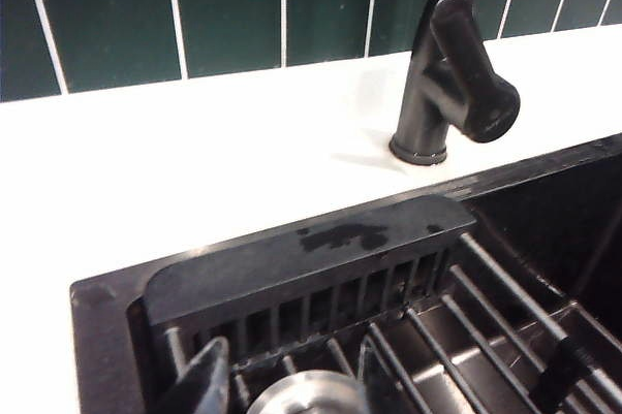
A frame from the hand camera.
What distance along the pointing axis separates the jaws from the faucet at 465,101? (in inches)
8.2 in

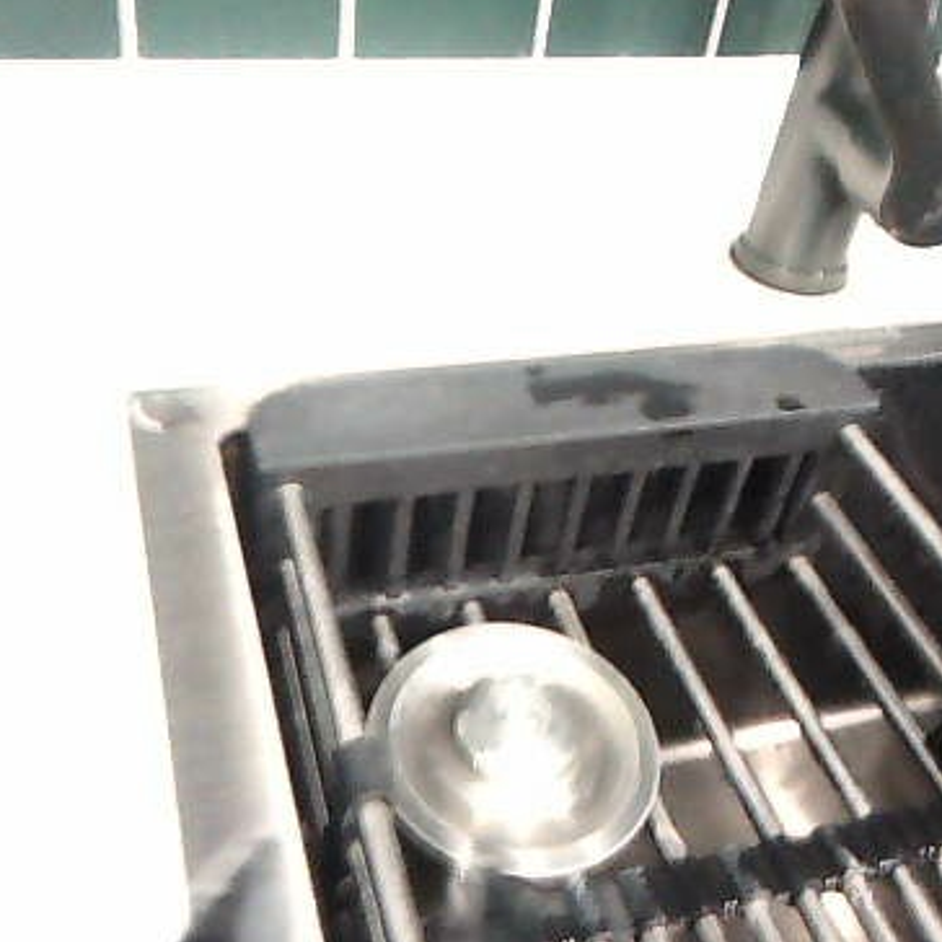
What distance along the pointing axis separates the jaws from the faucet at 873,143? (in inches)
12.2 in

